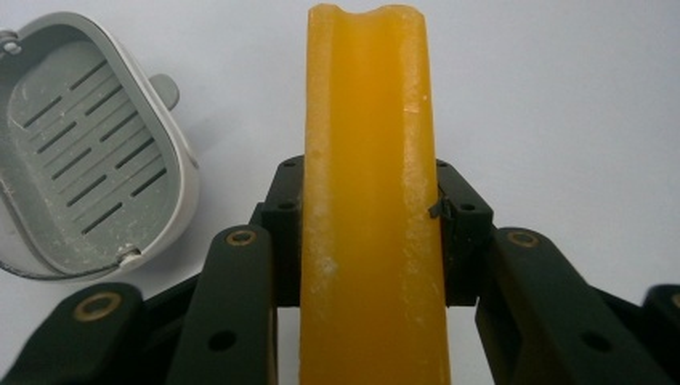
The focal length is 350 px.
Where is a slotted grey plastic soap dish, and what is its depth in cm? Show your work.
Location: (100, 174)
Edges: (99, 26), (99, 276)
Apparent size = 276 - 26 = 250 px
Actual size ≈ 11.5 cm
Distance from the camera = focal length * actual size / apparent size = 350 * 11.5 / 250 = 16.1 cm
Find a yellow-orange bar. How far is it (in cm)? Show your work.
Location: (371, 305)
Edges: (303, 194), (437, 194)
Apparent size = 437 - 303 = 134 px
Actual size ≈ 3.1 cm
Distance from the camera = focal length * actual size / apparent size = 350 * 3.1 / 134 = 8.1 cm
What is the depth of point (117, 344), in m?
0.051
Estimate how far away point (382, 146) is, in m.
0.084
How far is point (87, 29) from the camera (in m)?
0.162
